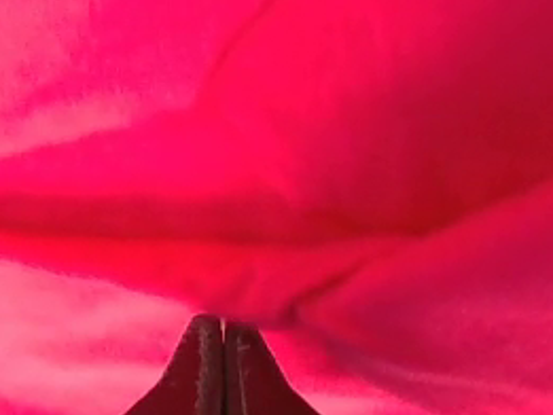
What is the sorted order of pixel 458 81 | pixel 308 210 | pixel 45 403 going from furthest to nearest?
1. pixel 45 403
2. pixel 308 210
3. pixel 458 81

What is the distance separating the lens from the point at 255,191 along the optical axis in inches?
5.48

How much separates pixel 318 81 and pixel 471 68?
0.074 feet

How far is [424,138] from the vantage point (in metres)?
0.119

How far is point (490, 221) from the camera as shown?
0.388 ft

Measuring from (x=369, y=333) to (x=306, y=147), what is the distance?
0.108ft

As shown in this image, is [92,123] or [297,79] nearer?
[297,79]

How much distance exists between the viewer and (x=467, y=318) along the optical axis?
0.127m

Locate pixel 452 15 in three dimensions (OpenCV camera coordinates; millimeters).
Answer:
(22, -24, 106)

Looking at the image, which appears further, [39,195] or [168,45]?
[39,195]

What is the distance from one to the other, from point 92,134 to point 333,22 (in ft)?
0.181

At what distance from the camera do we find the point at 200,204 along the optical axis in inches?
5.81

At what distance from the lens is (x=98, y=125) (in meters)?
0.147

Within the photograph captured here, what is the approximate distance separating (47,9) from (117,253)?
0.051 meters

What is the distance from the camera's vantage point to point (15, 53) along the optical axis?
14.6 centimetres

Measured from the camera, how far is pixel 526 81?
10.7cm

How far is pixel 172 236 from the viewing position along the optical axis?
15.6 centimetres

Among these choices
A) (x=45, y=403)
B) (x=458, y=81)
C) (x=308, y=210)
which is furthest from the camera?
(x=45, y=403)

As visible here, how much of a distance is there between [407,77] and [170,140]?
1.80 inches

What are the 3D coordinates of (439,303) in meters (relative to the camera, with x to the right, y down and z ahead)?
(0.025, 0.015, 0.128)

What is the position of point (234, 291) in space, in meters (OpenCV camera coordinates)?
(-0.008, 0.015, 0.150)
